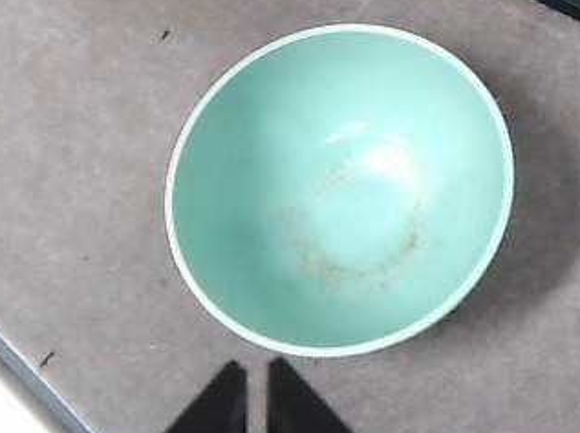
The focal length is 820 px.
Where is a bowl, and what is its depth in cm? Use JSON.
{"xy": [341, 183], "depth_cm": 33.2}
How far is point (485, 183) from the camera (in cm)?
27.5
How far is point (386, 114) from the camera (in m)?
0.320
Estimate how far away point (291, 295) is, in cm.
31.0
